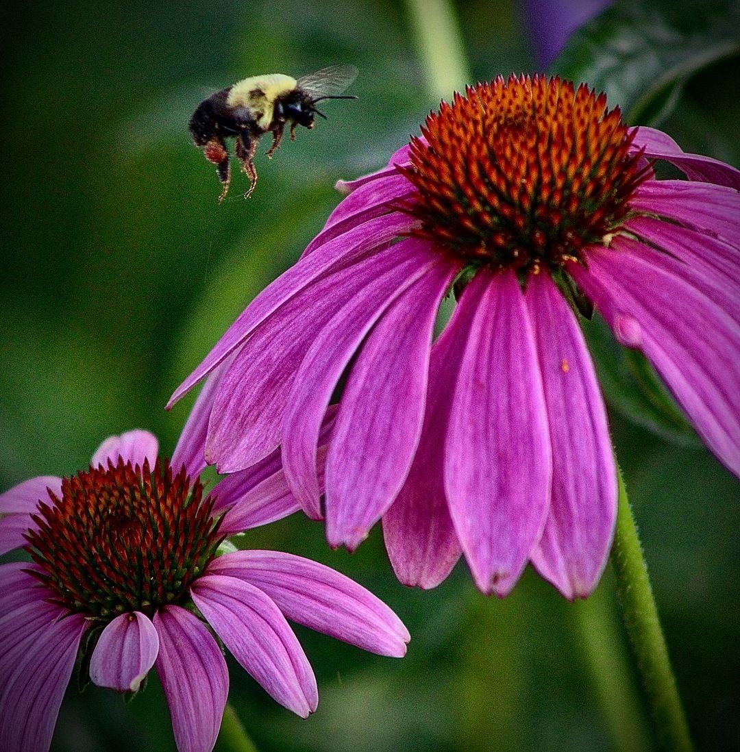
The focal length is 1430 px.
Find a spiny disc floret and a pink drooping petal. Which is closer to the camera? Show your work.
Spiny disc floret: at (521, 172), depth ~ 18.2 cm
Pink drooping petal: at (499, 437), depth ~ 16.1 cm
Depths: 16.1 < 18.2
Closer: pink drooping petal
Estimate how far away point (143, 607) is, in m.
0.179
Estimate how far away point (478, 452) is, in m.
0.161
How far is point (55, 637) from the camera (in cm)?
17.5
